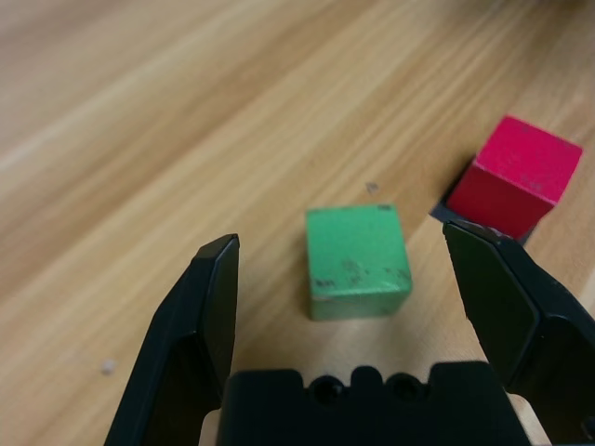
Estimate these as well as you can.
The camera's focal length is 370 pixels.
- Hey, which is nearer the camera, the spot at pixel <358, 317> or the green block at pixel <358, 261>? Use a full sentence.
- Of the spot at pixel <358, 317> and the green block at pixel <358, 261>, the shallower in depth is the green block at pixel <358, 261>.
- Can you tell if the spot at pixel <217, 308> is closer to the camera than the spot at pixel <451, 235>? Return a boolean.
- true
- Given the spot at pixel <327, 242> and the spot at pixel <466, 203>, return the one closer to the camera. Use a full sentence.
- Between the spot at pixel <466, 203> and the spot at pixel <327, 242>, the nearer to the camera turns out to be the spot at pixel <327, 242>.
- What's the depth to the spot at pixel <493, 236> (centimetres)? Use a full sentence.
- In camera coordinates, the spot at pixel <493, 236> has a depth of 10.0 centimeters.
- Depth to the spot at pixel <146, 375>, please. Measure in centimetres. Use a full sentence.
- The spot at pixel <146, 375> is at a depth of 6.9 centimeters.
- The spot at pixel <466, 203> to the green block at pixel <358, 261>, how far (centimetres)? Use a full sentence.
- The actual distance between the spot at pixel <466, 203> and the green block at pixel <358, 261> is close to 8.5 centimeters.
